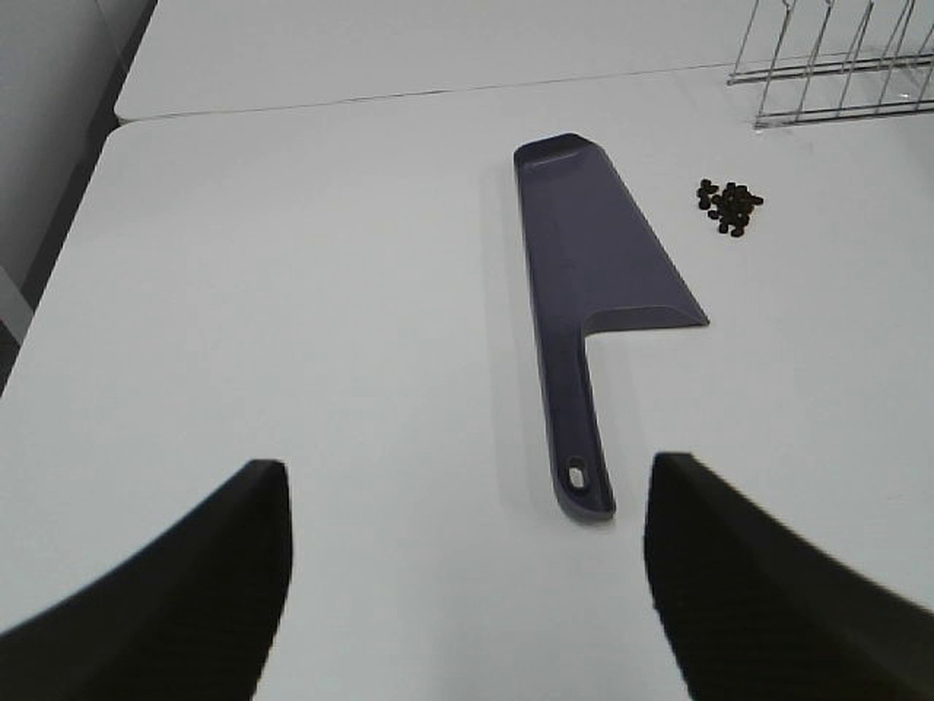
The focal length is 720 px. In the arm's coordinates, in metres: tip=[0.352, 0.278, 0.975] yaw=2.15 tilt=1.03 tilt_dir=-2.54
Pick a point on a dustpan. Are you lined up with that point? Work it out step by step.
Dustpan: pixel (601, 276)
Going straight down, the gripper lands: below the image
Offset right in the image: about 0.081 m
Offset up in the image: about 0.239 m
Image right, in the arm's axes = (cos(yaw), sin(yaw)) = (cos(2.15), sin(2.15)) = (-0.547, 0.837)
Image up, in the arm's axes = (-sin(yaw), cos(yaw)) = (-0.837, -0.547)
Move = offset right * image right + offset up * image up = 0.081 * (-0.547, 0.837) + 0.239 * (-0.837, -0.547) = (-0.244, -0.063) m
New position = tip + move = (0.352, 0.278) + (-0.244, -0.063) = (0.108, 0.215) m
Distance to move = sqrt((-0.244)^2 + (-0.063)^2) = 0.252 m
Lined up (within 0.02 m)? 0.252 >= 0.02, so no
